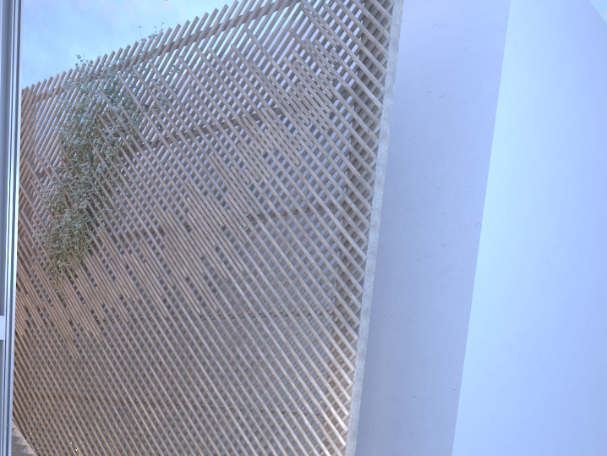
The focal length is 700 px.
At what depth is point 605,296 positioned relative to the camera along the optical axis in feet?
25.9

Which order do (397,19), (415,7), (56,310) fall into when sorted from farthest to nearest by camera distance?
(56,310), (415,7), (397,19)

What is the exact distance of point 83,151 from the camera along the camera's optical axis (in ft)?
25.5

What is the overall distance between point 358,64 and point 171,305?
236 cm

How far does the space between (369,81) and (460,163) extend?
3.37ft

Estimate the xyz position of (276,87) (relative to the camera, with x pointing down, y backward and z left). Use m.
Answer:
(-1.00, -6.42, 0.23)

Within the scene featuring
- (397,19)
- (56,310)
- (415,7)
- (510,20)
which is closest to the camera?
(397,19)

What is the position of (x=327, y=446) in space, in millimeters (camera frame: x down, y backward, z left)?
(1553, -5227, -208)

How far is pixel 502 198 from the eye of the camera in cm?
629

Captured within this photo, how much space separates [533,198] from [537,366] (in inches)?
56.6

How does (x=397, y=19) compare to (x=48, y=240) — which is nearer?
(x=397, y=19)

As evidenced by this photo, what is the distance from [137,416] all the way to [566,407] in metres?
4.34

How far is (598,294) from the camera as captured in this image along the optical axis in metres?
7.77

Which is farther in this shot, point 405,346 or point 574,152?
point 574,152

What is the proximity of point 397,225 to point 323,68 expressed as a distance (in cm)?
136

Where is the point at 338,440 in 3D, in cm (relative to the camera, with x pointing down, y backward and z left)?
(150, -522, -29)

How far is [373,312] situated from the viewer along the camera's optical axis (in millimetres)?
6514

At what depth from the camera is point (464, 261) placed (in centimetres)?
604

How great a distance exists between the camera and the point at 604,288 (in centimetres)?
788

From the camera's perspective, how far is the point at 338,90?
6025 millimetres

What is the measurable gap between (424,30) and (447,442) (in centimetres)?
336

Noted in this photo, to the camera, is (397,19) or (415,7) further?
(415,7)

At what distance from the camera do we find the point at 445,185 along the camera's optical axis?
20.9ft
